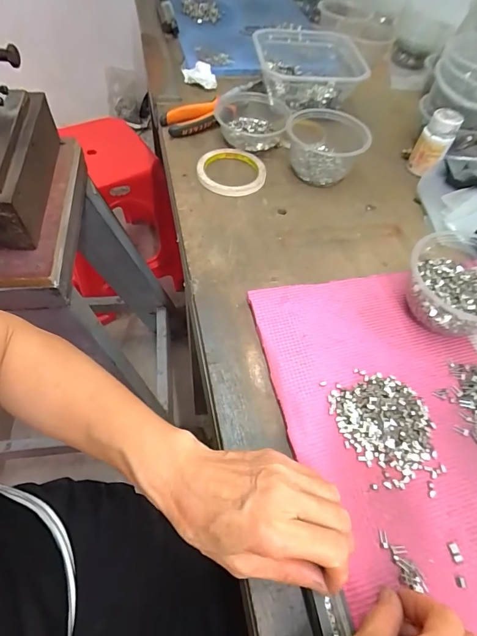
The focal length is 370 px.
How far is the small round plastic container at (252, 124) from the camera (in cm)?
57.8
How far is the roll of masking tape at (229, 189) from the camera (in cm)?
53.2
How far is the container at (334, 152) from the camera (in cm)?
53.8
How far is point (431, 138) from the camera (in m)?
0.52
